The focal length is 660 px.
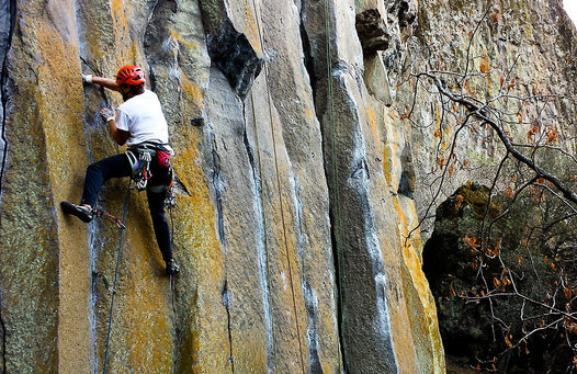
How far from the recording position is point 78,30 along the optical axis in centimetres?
598

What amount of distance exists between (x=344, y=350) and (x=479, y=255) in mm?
2111

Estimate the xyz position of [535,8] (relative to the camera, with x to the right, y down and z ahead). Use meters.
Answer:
(10.31, -7.44, 28.20)

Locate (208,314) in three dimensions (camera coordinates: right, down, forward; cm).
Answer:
(-72, 116, 599)

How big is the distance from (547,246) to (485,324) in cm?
218

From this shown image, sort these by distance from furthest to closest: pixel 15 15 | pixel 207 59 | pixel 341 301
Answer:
pixel 341 301, pixel 207 59, pixel 15 15

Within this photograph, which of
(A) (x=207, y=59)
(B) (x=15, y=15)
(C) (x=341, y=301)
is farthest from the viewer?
(C) (x=341, y=301)

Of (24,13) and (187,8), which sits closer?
(24,13)

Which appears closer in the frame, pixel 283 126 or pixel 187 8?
pixel 187 8

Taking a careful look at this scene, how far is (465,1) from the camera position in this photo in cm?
2449

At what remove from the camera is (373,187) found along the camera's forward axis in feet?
31.6

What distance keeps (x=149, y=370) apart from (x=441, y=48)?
19.2m

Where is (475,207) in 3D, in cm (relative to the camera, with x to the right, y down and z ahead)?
(465, 52, 1658)

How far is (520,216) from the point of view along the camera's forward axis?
15.6 meters

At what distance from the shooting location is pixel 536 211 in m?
15.9

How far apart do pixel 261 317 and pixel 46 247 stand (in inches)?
103

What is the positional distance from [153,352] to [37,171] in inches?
69.2

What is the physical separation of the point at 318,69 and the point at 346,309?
3.68 m

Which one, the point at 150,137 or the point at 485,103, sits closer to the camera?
the point at 150,137

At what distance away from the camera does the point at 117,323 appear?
5.35 meters

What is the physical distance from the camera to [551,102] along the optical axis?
26.6 metres

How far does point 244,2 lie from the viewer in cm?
803

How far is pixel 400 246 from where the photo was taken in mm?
10248
